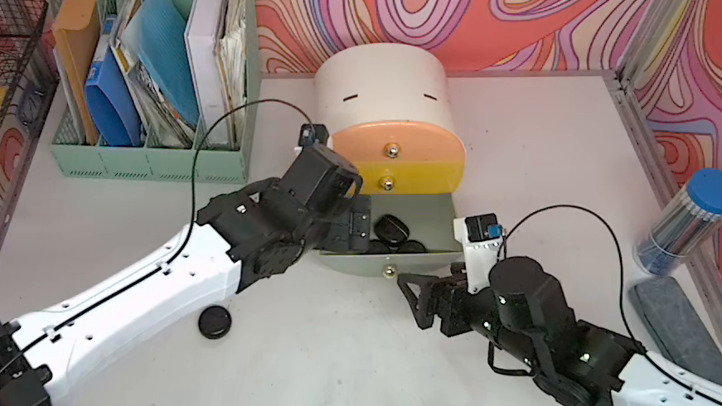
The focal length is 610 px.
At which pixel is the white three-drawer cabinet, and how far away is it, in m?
(392, 119), 0.830 m
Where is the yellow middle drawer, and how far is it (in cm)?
(385, 178), 89.9 cm
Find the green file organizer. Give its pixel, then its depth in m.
(139, 163), 1.025 m
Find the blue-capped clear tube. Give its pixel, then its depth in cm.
(665, 245), 90.2 cm
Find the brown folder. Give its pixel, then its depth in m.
(76, 36), 0.832 m
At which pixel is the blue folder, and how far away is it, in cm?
(109, 102), 93.2 cm
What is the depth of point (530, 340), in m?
0.630
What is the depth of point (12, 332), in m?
0.437
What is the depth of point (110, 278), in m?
0.489
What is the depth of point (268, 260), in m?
0.545
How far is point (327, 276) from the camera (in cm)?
92.1
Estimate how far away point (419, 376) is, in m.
0.863
